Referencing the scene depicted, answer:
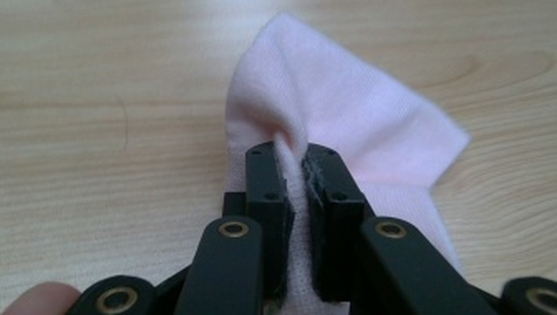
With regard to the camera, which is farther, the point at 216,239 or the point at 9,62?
the point at 9,62

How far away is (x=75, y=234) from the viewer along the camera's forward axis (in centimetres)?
10.2

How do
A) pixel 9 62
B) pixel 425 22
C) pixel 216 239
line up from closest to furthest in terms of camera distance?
pixel 216 239 → pixel 9 62 → pixel 425 22

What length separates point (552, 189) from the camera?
0.14 metres

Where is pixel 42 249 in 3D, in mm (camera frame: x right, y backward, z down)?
(-68, -98, 27)

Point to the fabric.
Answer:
[334,101]

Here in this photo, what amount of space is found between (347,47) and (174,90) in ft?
0.26

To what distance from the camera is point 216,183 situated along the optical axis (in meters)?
0.12

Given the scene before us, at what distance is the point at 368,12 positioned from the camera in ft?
0.60

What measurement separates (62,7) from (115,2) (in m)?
0.02

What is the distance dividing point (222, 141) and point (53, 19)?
0.09 m

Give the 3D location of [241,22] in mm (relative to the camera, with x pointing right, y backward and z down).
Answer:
(-17, -164, -61)

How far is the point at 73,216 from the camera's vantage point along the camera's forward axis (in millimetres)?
104

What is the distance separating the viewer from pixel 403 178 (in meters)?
0.12

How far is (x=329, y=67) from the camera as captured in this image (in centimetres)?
12.1

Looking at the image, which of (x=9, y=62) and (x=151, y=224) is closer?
(x=151, y=224)

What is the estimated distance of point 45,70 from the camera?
0.13 meters

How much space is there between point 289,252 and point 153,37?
0.369ft
